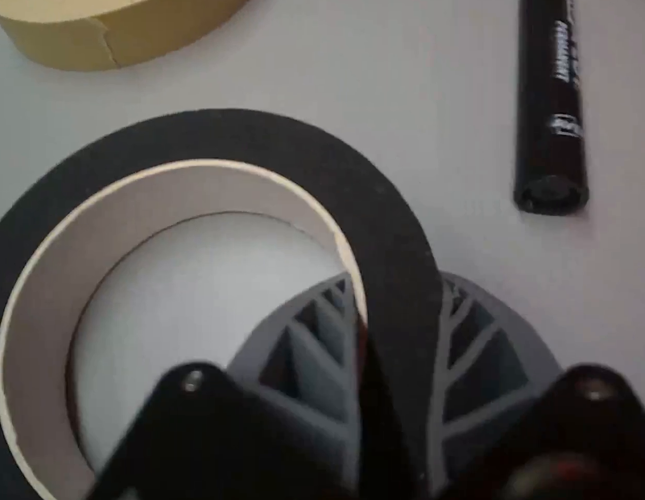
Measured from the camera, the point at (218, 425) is 7.2 centimeters away.
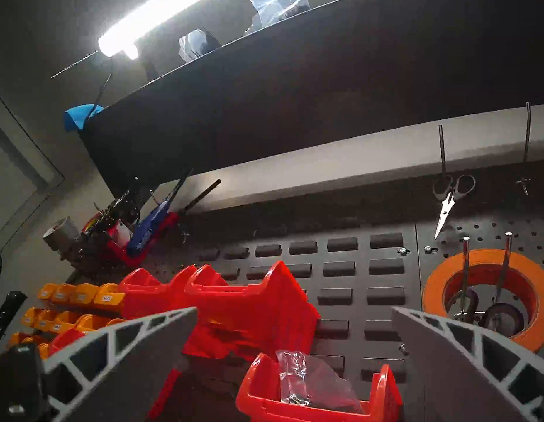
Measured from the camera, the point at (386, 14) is 49.9 centimeters away.
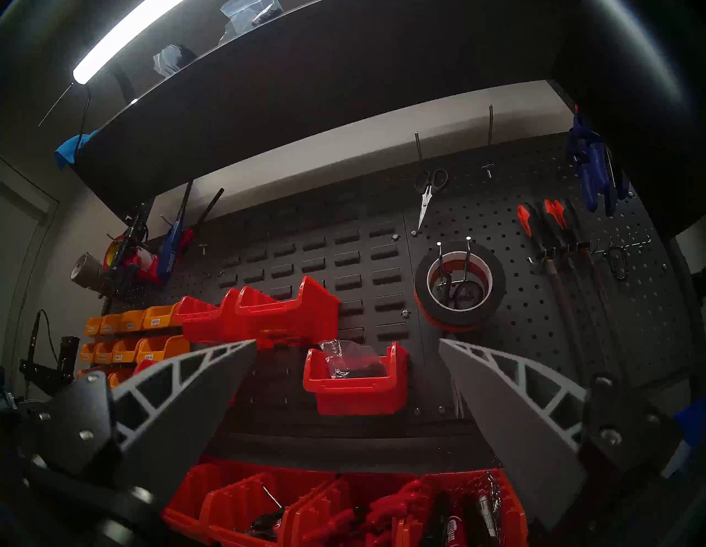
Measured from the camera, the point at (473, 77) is 56.5 centimeters away.
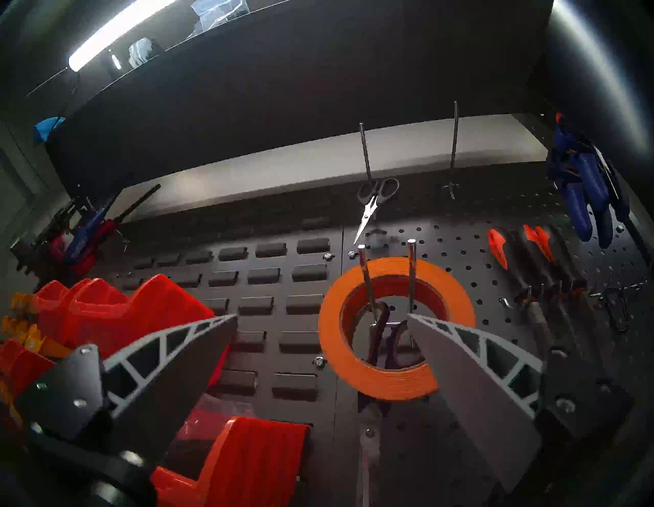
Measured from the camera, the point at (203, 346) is 8.3 centimeters away.
